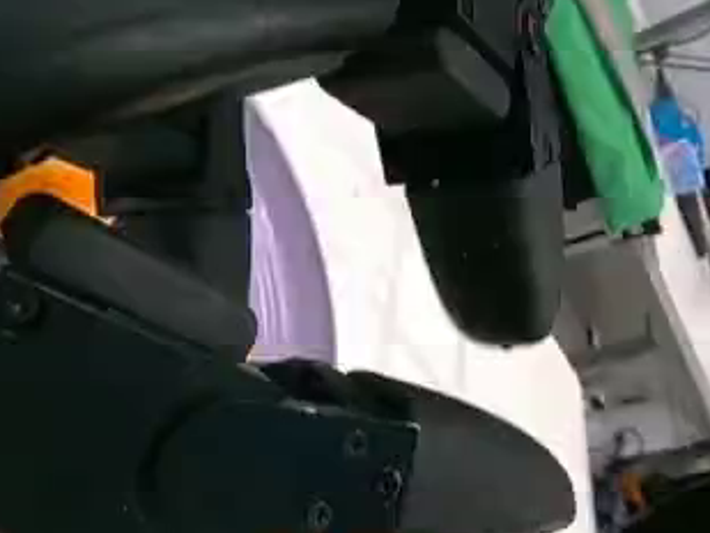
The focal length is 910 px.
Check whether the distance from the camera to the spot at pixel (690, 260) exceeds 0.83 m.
yes
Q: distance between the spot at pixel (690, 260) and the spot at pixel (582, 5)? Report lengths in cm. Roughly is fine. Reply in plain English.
The 3D distance between the spot at pixel (690, 260) and the spot at pixel (582, 5) comes to 63 cm.
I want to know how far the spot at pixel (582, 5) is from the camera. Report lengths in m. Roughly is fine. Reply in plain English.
Seen from the camera, the spot at pixel (582, 5) lies at a depth of 0.95 m.
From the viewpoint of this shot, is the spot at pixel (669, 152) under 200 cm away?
yes
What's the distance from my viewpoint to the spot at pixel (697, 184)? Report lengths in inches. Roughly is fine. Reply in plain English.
Relative to the camera, the spot at pixel (697, 184) sits at a depth of 54 in.
